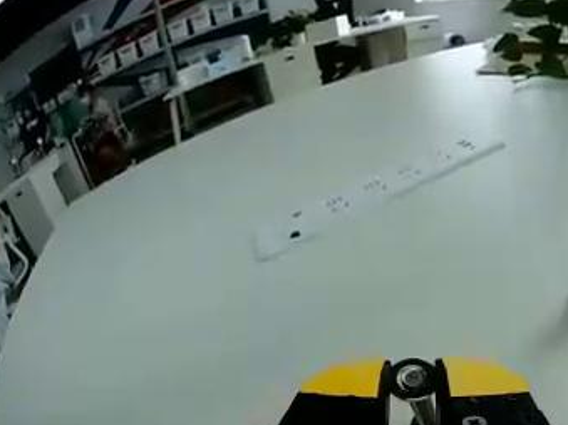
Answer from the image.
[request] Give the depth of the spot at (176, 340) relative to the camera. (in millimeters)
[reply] It's 261 mm away.
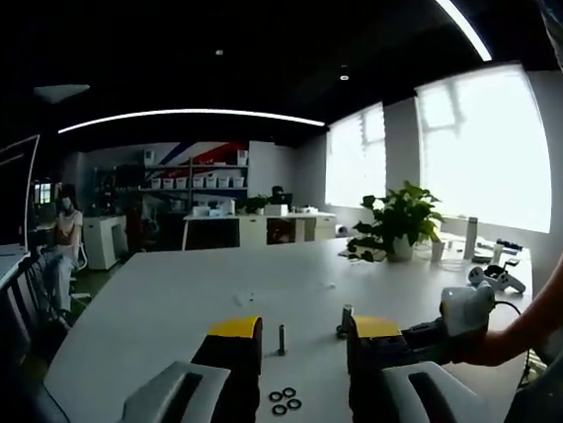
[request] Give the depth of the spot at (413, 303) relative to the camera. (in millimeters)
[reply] It's 412 mm away.
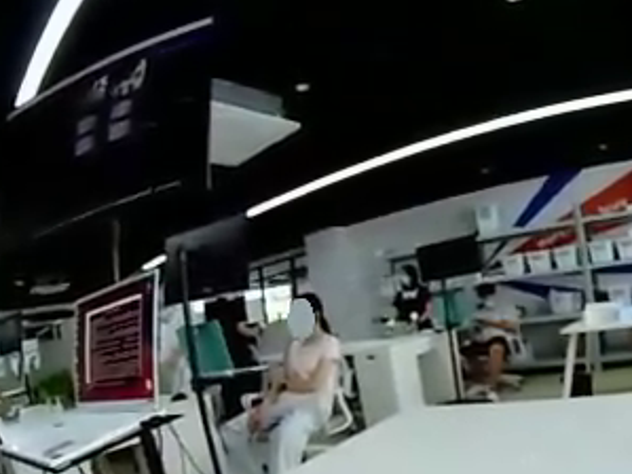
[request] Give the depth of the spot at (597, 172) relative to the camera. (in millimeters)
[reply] It's 4685 mm away.
